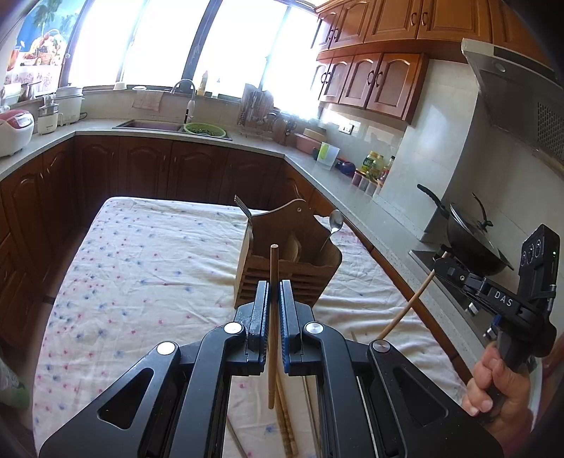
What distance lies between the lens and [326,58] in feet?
4.412

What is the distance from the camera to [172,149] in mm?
1132

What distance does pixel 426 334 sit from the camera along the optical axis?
389mm

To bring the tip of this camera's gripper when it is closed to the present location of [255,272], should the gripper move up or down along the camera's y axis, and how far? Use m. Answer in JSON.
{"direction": "down", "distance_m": 0.025}

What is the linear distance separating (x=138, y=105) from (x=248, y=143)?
1.003m

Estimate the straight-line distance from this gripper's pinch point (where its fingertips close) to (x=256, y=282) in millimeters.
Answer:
195

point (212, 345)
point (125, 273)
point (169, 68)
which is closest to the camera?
point (212, 345)

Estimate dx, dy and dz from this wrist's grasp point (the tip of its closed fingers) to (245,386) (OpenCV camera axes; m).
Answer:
(-0.035, 0.171, 0.104)

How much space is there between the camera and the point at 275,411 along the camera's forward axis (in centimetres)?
21.1

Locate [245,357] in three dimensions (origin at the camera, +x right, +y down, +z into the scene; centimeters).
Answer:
(-0.9, 4.3, 6.4)

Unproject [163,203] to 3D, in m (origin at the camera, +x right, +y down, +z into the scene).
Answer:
(-0.292, -0.076, 0.538)

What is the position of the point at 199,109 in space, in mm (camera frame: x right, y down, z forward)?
(-567, -968, 1462)

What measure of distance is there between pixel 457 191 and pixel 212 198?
1.379 m

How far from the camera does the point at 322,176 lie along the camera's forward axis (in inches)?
43.83

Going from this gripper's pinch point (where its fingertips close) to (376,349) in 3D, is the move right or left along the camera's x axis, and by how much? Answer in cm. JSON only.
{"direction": "right", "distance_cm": 3.6}

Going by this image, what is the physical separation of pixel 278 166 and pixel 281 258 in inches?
44.55

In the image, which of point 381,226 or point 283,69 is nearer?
point 381,226

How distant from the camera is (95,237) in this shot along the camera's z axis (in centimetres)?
35.3

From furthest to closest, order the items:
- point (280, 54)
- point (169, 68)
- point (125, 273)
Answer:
1. point (280, 54)
2. point (169, 68)
3. point (125, 273)

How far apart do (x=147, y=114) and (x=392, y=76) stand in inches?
67.67

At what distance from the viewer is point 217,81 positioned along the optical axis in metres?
1.451

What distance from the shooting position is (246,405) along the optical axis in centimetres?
21.1

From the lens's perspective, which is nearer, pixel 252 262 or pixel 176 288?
pixel 252 262

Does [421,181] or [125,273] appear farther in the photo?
[421,181]

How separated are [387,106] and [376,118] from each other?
13.14 inches

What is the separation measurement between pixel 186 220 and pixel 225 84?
1.648 metres

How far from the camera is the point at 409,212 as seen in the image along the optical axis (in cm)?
84.0
